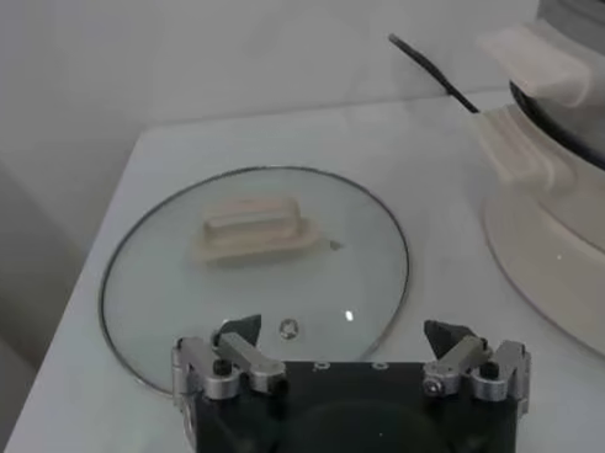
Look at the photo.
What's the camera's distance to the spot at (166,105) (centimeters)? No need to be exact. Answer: Roughly 57 centimeters from the viewpoint.
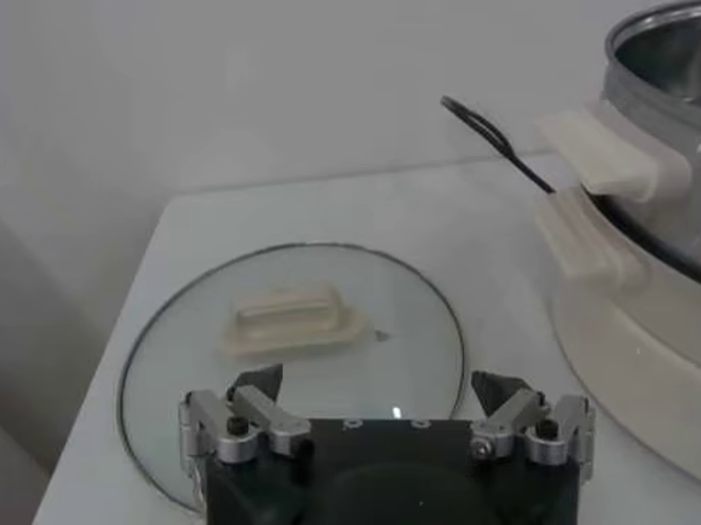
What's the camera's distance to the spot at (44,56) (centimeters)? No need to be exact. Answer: Roughly 49 centimeters from the viewpoint.
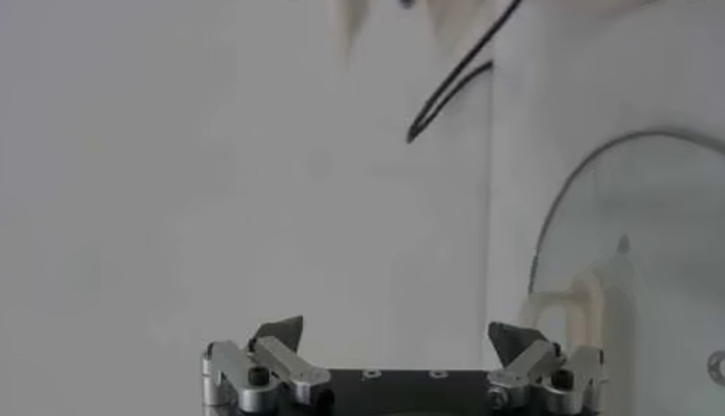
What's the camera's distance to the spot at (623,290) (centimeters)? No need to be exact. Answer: Roughly 28 centimeters from the viewpoint.
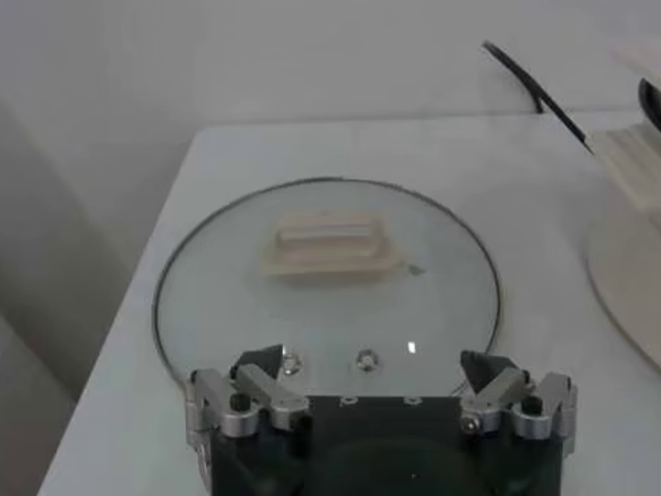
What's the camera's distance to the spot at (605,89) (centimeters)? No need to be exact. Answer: Roughly 56 centimeters from the viewpoint.
